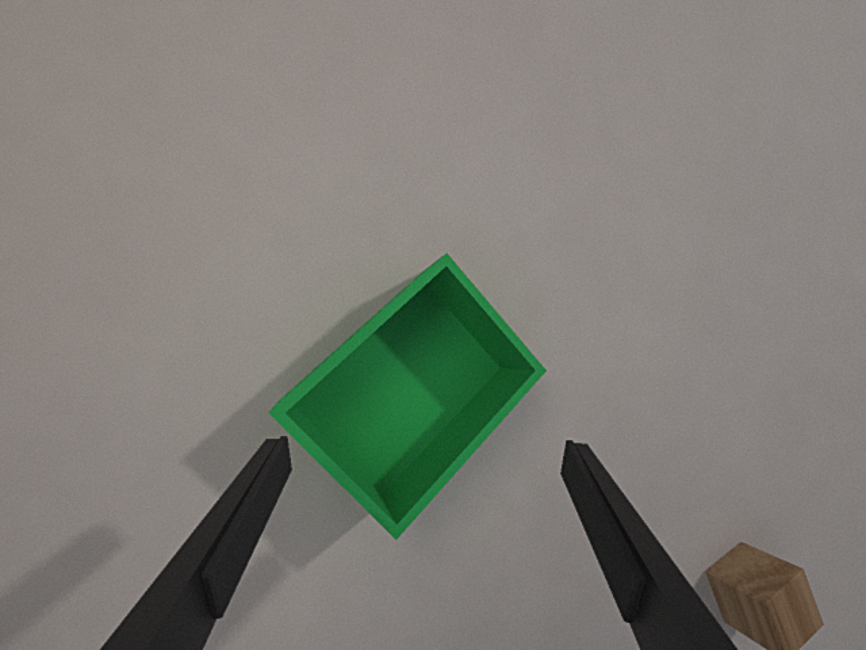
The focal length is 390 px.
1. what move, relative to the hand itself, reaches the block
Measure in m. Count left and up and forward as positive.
[-0.186, -0.139, 0.050]
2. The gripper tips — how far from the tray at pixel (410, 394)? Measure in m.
0.079
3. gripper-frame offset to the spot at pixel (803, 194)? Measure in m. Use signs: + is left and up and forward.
[-0.288, 0.066, 0.220]
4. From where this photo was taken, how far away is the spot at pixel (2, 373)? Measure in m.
0.154
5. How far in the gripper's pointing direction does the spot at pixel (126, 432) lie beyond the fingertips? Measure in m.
0.040
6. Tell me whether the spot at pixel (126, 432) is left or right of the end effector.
left
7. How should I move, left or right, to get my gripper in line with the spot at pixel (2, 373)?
left
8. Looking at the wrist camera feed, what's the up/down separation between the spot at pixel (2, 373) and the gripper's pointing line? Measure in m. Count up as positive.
0.007
